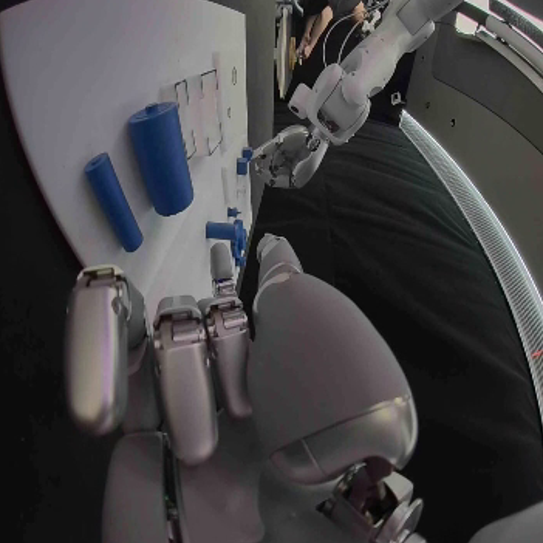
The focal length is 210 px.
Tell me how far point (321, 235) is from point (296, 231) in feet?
0.44

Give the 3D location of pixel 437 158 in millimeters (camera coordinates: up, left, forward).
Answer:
(1044, -1882, 1807)

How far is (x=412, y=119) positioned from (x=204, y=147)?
3451 millimetres

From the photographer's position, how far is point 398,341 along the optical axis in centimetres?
77.3

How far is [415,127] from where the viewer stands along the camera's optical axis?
2.26 metres

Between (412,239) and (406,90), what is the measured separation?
2.71 metres

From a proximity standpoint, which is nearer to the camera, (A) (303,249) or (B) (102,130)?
(B) (102,130)

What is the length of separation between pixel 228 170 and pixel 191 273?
17.0 cm

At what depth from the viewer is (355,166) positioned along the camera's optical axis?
153.6 centimetres

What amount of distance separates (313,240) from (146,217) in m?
0.97

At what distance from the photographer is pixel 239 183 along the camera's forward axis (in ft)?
1.33

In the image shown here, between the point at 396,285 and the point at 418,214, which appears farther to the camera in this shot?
the point at 418,214

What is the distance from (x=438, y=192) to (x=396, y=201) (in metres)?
0.62

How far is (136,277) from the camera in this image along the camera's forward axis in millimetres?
144

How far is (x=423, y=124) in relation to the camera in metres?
2.18

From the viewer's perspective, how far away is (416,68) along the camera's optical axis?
2126 mm

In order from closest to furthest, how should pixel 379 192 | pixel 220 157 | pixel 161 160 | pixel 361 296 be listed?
pixel 161 160
pixel 220 157
pixel 361 296
pixel 379 192

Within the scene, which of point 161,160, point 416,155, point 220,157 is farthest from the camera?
point 416,155

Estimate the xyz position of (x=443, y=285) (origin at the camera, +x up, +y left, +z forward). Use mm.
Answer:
(-59, -940, 915)

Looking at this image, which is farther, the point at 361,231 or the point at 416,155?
the point at 416,155

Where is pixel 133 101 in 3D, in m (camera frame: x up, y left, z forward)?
(0.097, 0.098, 0.111)

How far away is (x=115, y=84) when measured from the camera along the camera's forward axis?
0.295 feet

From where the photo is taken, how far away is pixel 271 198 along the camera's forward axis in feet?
4.03
